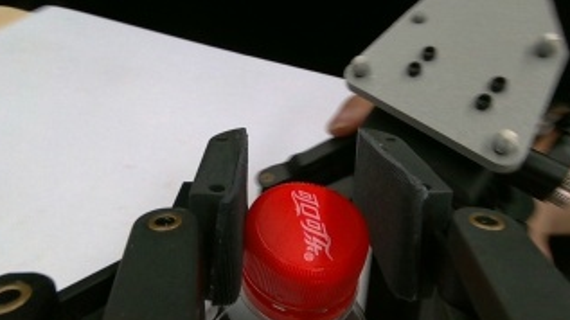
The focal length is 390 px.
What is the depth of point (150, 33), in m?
0.544
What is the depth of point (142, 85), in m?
0.454
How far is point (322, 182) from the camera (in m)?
0.175
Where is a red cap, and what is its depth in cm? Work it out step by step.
Position in the image: (304, 243)
Edge pixels: (245, 254), (364, 261)
Apparent size = sqrt((364 - 245)^2 + (261 - 254)^2) = 119 px
Real size: about 2.9 cm
Distance = focal length * real size / apparent size = 390 * 2.9 / 119 = 9.5 cm
